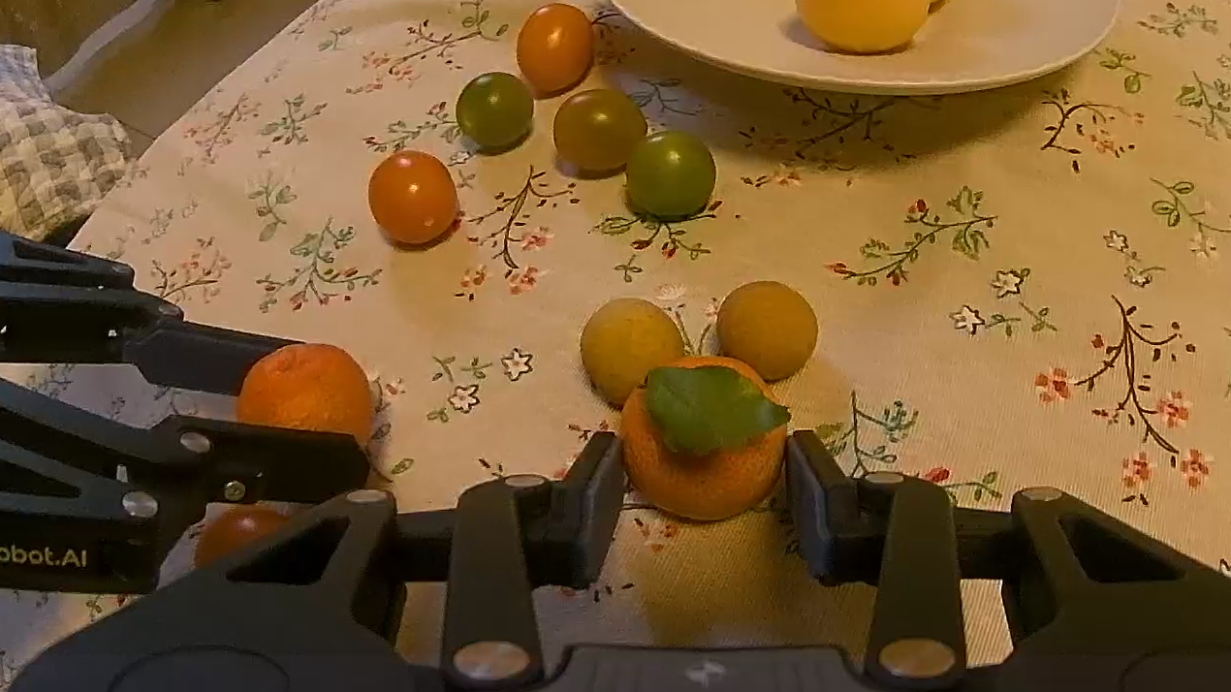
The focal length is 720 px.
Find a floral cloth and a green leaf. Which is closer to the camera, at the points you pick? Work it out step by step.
Floral cloth: at (1180, 282), depth ≈ 18.1 cm
Green leaf: at (700, 409), depth ≈ 13.4 cm
Depths: 13.4 < 18.1
Closer to the camera: green leaf
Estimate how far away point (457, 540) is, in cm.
8.1
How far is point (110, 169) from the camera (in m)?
0.345
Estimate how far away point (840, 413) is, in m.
0.175
